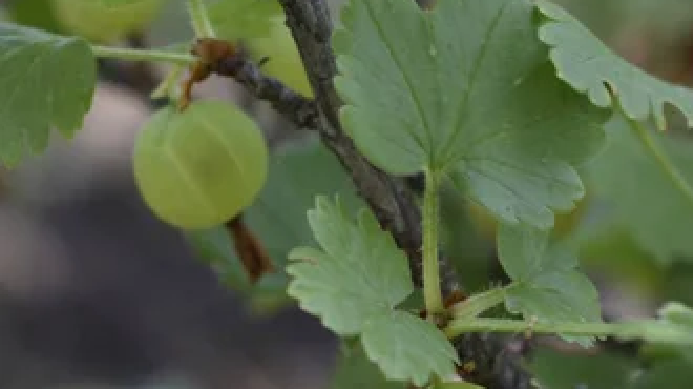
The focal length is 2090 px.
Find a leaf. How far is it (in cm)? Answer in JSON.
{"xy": [463, 97], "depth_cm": 19.7}
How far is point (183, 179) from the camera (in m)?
0.21
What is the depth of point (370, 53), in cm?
19.6
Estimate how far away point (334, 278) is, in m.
0.18
